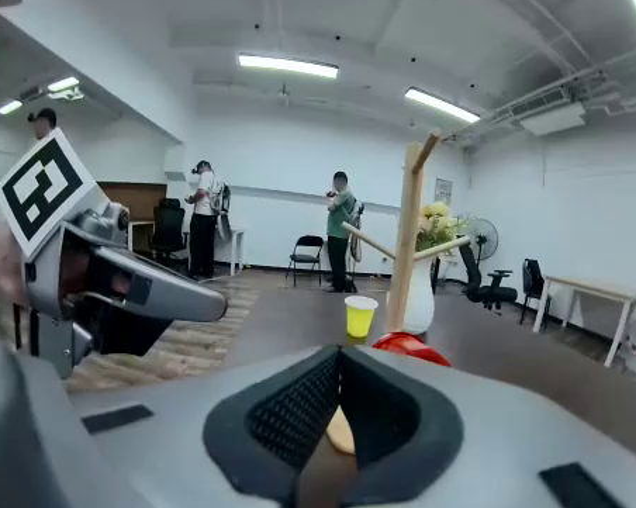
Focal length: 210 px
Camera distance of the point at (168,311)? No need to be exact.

5 in

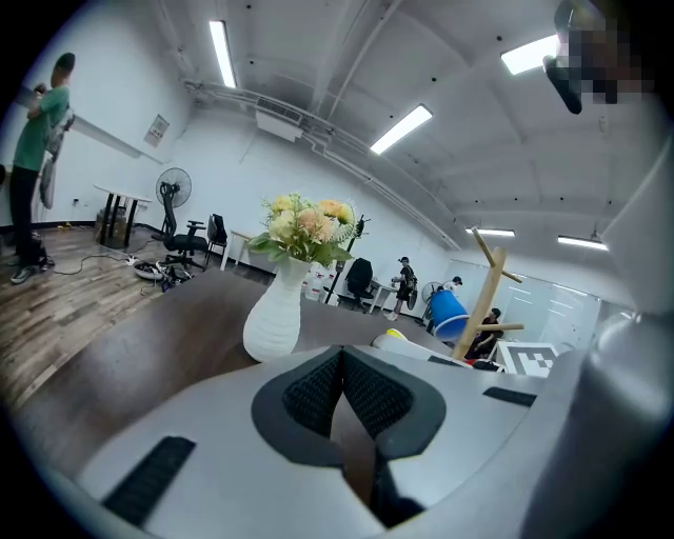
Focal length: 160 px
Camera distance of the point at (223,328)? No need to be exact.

11 in

